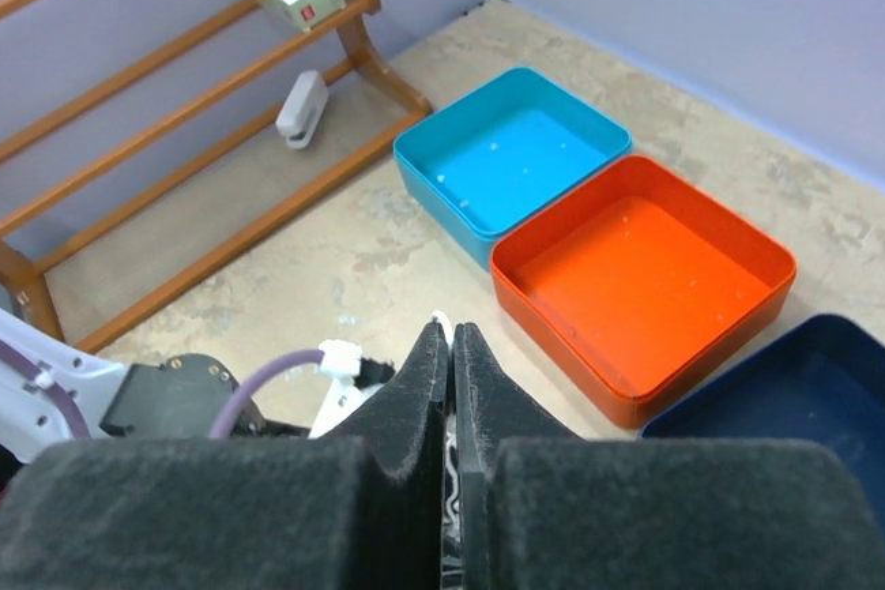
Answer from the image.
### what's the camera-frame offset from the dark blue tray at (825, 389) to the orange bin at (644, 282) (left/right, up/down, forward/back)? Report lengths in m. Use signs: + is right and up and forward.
(-0.111, 0.079, 0.085)

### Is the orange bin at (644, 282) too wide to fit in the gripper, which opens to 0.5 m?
Nope.

